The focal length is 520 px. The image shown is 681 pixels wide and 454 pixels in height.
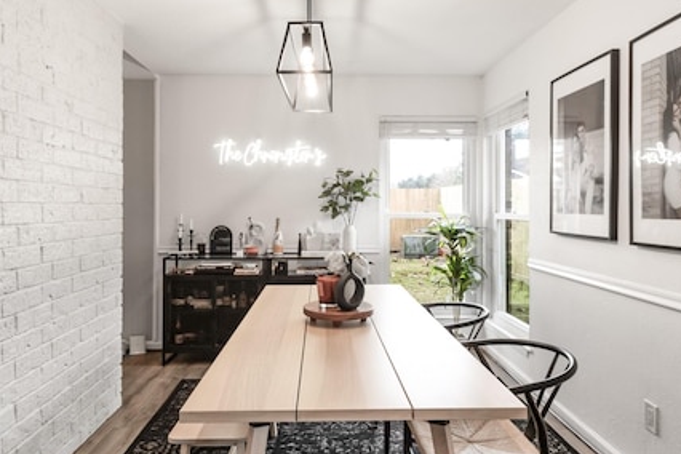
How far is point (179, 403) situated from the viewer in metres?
3.47

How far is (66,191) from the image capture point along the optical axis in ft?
8.85

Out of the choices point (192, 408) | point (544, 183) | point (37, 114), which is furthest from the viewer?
point (544, 183)

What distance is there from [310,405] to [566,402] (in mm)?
2397

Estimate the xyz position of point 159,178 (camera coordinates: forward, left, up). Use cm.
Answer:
(480, 168, 45)

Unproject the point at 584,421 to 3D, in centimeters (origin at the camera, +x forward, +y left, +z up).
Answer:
(291, -137, -109)

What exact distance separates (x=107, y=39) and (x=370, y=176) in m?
2.42

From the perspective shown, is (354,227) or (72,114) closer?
(72,114)

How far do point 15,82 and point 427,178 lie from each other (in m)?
3.53

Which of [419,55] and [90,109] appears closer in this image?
[90,109]

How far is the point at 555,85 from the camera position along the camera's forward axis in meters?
3.26

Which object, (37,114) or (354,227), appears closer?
(37,114)

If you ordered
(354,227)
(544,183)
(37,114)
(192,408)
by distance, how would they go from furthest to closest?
(354,227) > (544,183) > (37,114) > (192,408)

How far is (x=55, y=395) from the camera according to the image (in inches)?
102

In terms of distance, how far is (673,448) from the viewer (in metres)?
2.16

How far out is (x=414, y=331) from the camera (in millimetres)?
2119

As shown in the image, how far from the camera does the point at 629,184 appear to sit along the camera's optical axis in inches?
97.9

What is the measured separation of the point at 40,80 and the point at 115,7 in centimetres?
93

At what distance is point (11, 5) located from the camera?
2.23m

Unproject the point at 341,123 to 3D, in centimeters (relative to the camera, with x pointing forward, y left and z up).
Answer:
(485, -1, 97)

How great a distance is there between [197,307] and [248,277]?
0.50m

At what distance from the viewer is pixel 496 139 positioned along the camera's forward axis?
15.3ft

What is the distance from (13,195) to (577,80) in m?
2.95
